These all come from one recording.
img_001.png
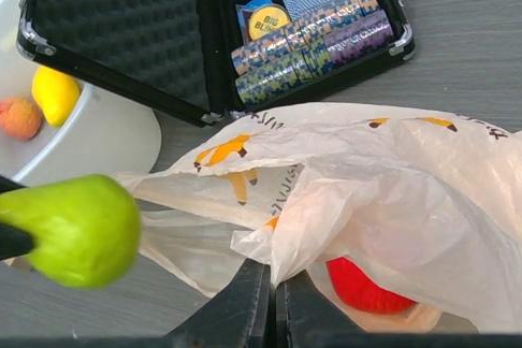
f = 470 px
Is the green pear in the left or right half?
Left
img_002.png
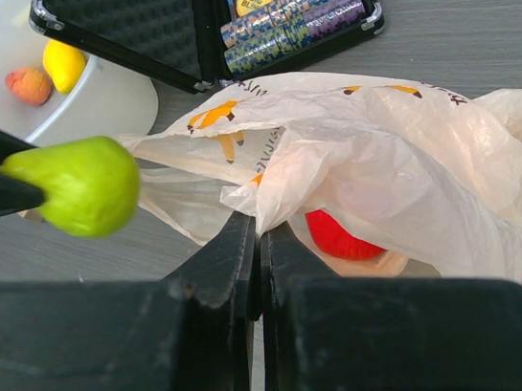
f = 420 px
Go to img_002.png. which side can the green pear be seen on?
Left
